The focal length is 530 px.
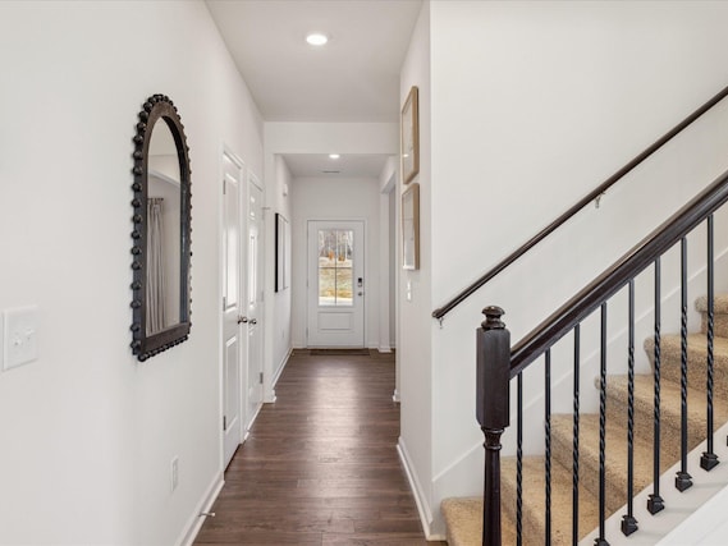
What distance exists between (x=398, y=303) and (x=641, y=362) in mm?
1876

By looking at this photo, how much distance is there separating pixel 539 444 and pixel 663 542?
119cm

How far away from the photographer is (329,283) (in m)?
7.83

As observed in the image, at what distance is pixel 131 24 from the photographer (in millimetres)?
1708

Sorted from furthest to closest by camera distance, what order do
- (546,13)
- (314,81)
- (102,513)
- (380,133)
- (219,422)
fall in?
(380,133), (314,81), (219,422), (546,13), (102,513)

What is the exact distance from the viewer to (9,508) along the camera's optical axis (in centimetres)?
106

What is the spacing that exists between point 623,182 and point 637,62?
57 cm

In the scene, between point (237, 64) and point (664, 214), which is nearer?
point (664, 214)

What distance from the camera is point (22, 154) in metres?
1.10

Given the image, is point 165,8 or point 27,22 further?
point 165,8

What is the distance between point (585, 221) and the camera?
8.23 feet

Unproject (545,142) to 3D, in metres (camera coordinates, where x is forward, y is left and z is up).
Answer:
(2.49, -0.84, 0.60)

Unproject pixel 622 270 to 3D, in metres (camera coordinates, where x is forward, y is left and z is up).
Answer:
(1.37, -0.65, 0.01)

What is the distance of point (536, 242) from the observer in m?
2.38

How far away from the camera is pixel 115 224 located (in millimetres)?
1592

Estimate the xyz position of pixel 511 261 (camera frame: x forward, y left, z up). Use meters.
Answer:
(2.37, -0.65, 0.05)

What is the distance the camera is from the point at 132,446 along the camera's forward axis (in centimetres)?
173

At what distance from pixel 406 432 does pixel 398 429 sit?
0.70 meters

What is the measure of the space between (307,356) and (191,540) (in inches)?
190

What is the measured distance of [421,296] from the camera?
9.12 ft

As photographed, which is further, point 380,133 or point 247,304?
point 380,133

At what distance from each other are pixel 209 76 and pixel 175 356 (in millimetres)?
1464

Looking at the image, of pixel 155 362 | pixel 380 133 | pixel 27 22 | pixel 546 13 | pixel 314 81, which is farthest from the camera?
pixel 380 133
